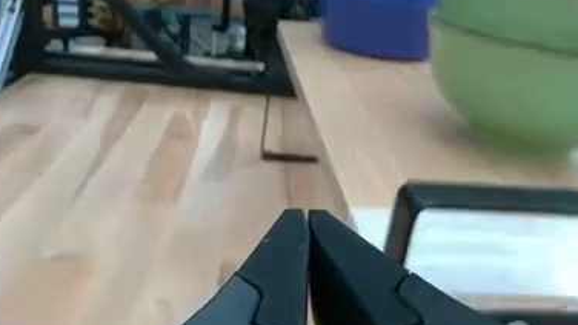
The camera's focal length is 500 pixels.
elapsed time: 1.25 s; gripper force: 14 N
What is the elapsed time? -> 1.25 s
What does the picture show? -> A blurry view past dark gripper fingers of a light wooden surface with an L-shaped black tool, a green bowl, a blue container and a black-framed object.
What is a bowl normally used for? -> Holding food
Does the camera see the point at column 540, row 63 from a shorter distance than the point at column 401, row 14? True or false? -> True
